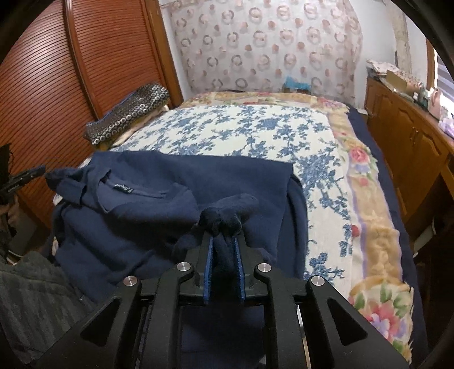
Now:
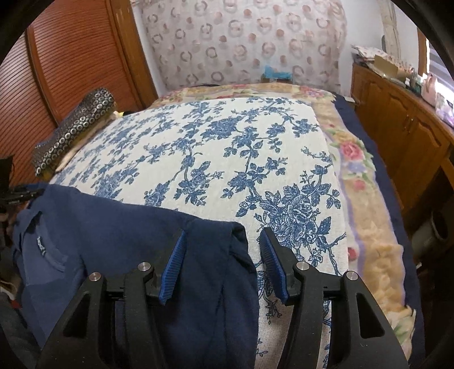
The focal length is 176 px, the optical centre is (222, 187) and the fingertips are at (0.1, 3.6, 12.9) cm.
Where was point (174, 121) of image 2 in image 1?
[230, 117]
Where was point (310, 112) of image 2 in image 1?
[326, 121]
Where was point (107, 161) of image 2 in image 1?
[178, 137]
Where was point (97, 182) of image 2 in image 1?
[174, 150]
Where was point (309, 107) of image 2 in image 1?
[325, 116]
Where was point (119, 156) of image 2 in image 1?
[190, 135]
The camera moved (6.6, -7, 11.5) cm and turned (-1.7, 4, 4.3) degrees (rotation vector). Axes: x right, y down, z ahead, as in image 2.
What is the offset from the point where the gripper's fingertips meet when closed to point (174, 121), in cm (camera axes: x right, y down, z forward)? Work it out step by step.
Same point in image 1: (230, 117)
Lens distortion: too large to triangulate
Depth ≈ 29.7 cm
Right of the camera ≈ -8.7 cm
Down from the camera ≈ -12.1 cm
Offset = (right, down, depth) − fingertips = (-8.7, -12.1, 29.7) − (0.1, 3.6, 12.9) = (-8.8, -15.7, 16.8) cm
Between the fingers? no
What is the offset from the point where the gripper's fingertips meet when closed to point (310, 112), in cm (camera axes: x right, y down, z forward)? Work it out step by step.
Same point in image 1: (326, 121)
Lens distortion: too large to triangulate
Depth ≈ 24.4 cm
Right of the camera ≈ 14.7 cm
Down from the camera ≈ -12.5 cm
Offset = (right, down, depth) − fingertips = (14.7, -12.5, 24.4) − (0.1, 3.6, 12.9) = (14.6, -16.1, 11.5) cm
Between the fingers? no
